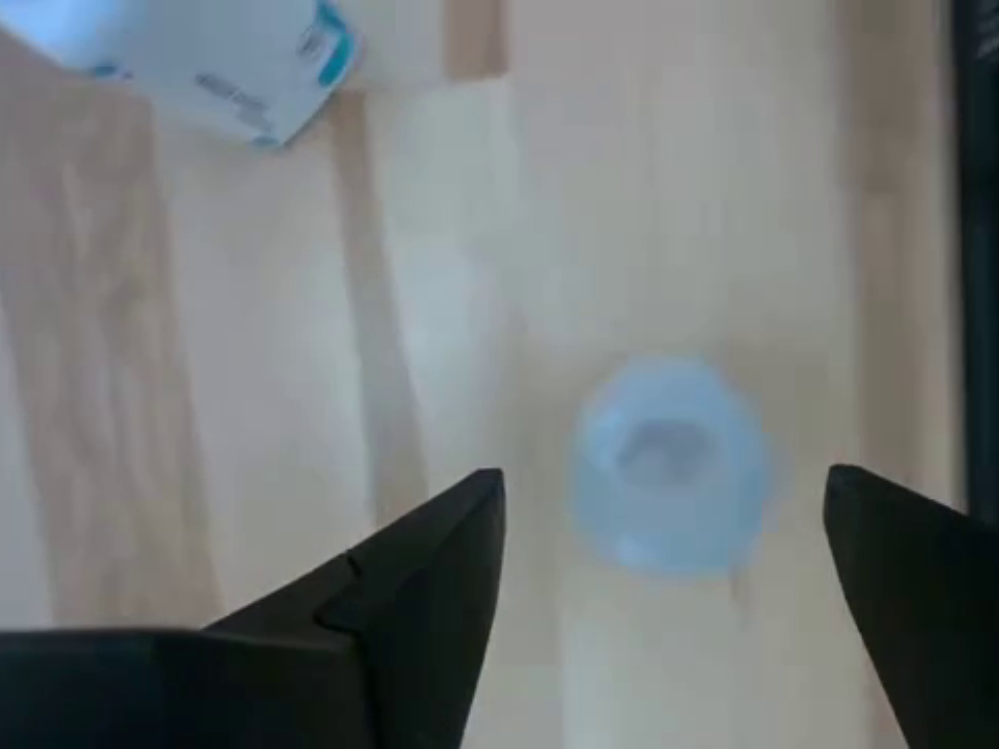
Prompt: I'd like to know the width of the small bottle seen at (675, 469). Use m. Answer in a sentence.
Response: A grasp on the small bottle seen at (675, 469) requires a jaw opening of about 0.048 m.

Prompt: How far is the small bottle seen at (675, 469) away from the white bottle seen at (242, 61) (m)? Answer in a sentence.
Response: The 3D distance between the small bottle seen at (675, 469) and the white bottle seen at (242, 61) comes to 0.123 m.

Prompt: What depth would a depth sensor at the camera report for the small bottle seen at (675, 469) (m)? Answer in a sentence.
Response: Looking through the camera, the small bottle seen at (675, 469) is about 0.161 m away.

